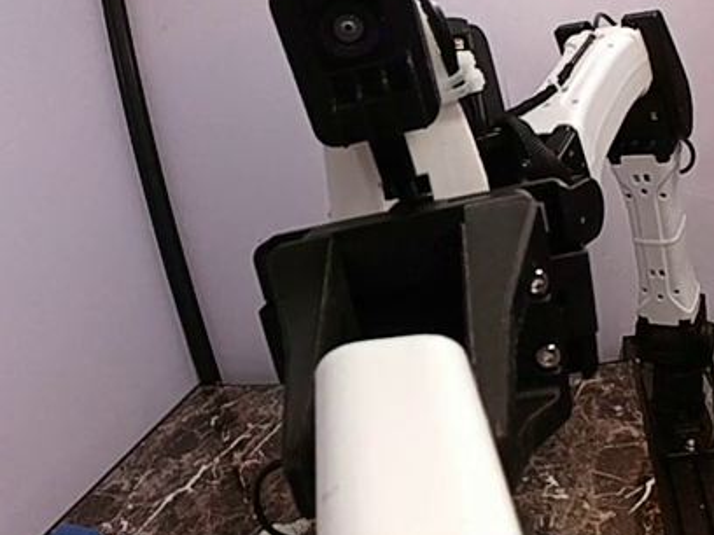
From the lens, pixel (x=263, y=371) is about 107.3 centimeters away.
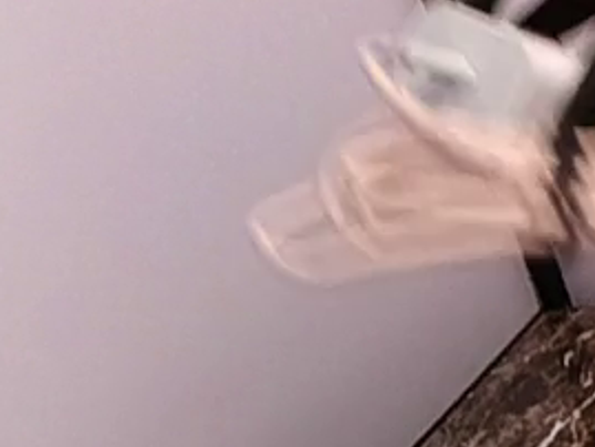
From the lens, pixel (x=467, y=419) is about 76.7 centimeters away.
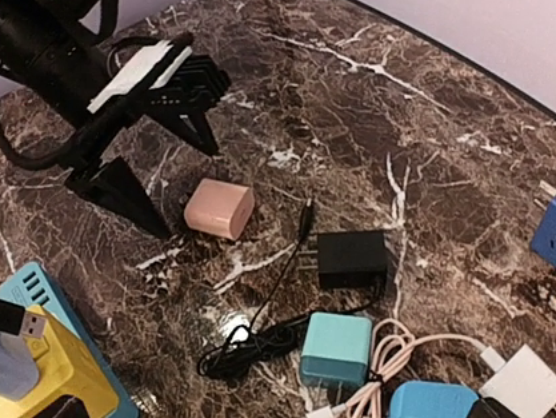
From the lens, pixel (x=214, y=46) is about 55.6 centimeters away.
